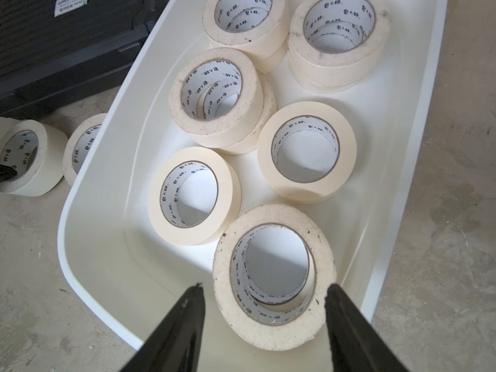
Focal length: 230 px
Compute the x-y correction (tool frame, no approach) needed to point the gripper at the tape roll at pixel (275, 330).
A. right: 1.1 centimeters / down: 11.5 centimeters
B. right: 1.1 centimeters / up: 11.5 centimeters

A

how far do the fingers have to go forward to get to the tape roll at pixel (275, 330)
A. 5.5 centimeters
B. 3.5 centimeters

A

